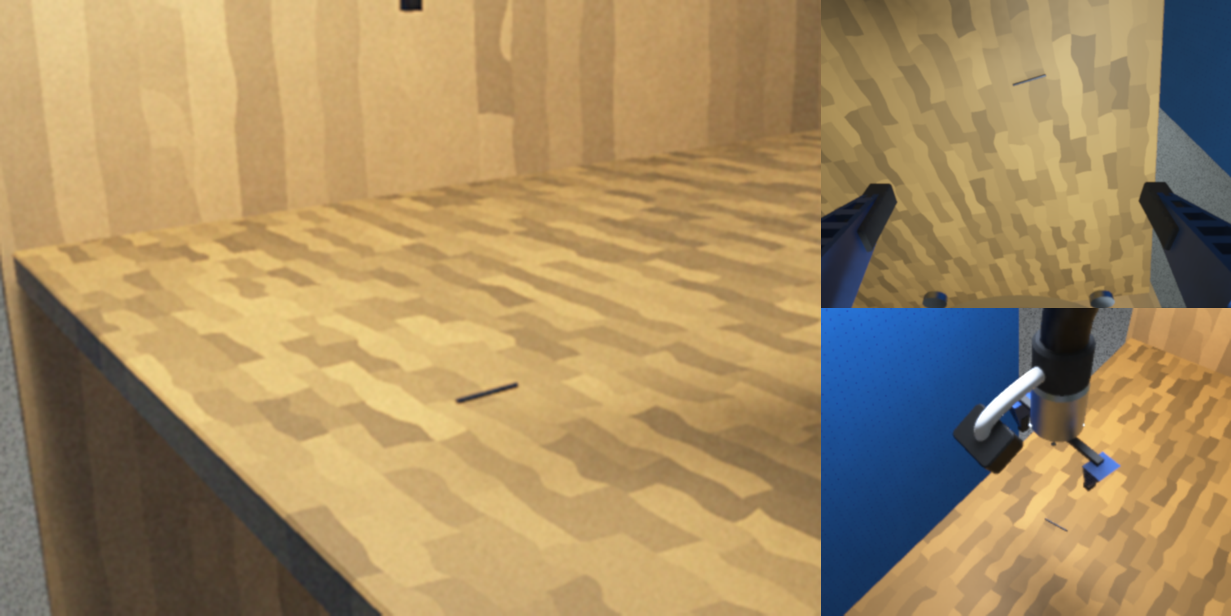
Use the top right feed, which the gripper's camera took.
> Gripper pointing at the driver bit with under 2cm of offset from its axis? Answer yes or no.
No.
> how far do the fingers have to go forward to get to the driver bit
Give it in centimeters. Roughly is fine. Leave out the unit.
21
